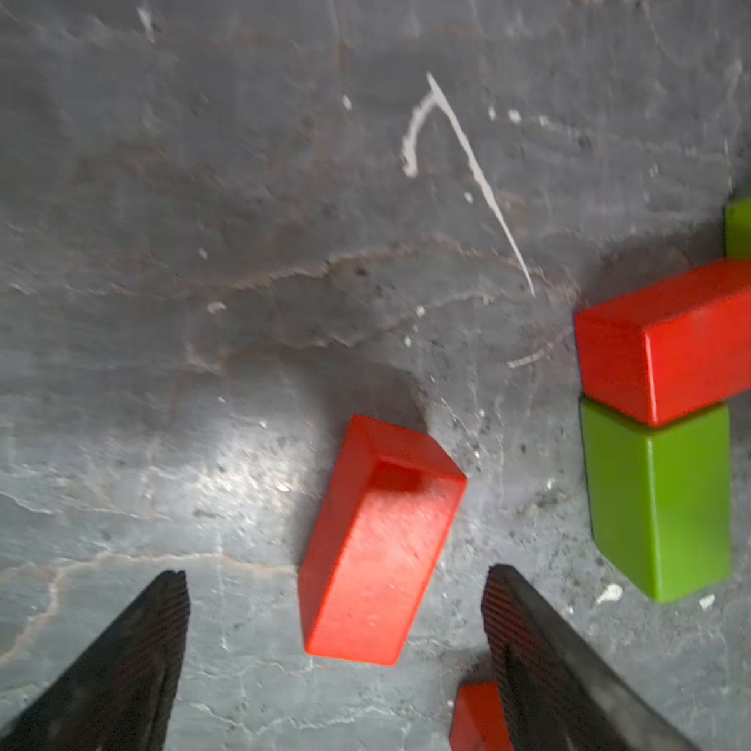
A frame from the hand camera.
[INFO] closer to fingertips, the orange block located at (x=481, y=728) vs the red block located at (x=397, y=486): The red block
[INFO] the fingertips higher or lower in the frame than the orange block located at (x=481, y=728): Higher
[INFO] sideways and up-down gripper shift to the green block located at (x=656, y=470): 9.6 cm right, then 0.4 cm up
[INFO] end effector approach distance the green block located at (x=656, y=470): 3.6 cm
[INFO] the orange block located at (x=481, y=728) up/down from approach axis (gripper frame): 9.6 cm down
